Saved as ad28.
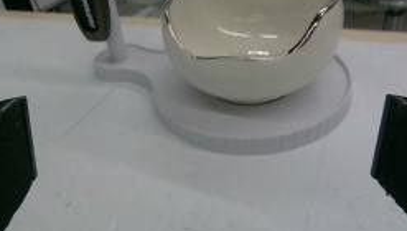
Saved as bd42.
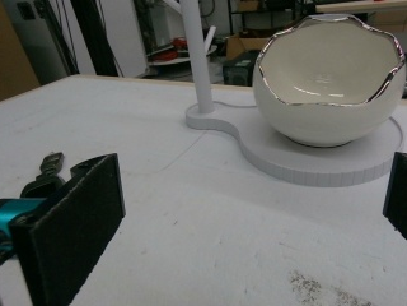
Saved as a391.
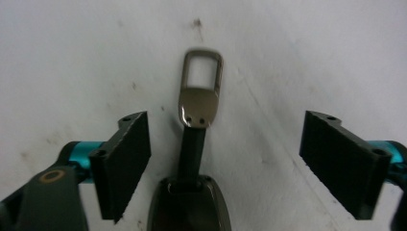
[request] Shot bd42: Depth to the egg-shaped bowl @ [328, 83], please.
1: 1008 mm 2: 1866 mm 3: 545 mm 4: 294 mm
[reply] 4
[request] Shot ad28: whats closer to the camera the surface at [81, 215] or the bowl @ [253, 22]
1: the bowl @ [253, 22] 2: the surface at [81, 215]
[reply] 2
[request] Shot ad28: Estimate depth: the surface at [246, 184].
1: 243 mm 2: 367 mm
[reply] 1
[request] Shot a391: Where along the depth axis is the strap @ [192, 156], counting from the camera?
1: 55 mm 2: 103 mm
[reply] 2
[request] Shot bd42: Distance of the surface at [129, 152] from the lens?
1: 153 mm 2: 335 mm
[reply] 2
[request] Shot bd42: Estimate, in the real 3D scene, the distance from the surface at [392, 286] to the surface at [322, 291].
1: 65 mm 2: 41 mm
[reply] 2
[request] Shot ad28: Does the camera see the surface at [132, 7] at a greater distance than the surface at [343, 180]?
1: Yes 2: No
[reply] 1
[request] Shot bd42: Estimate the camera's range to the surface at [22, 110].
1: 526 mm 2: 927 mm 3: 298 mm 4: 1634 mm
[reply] 1
